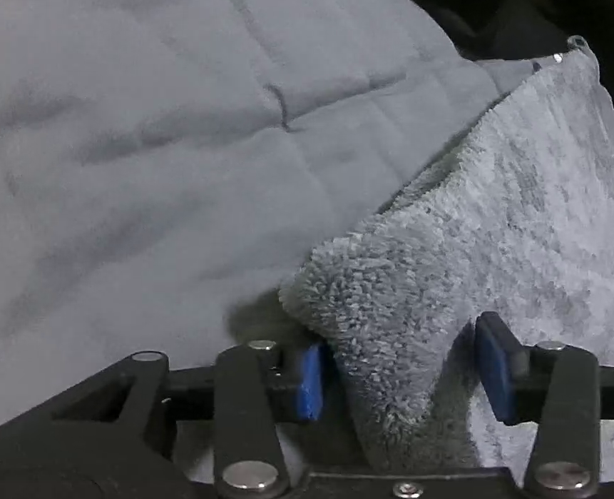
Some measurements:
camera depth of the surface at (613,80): 502 mm
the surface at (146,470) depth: 65 mm
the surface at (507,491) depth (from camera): 59 mm
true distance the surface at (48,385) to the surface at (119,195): 55 mm
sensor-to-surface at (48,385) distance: 112 mm
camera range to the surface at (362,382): 129 mm
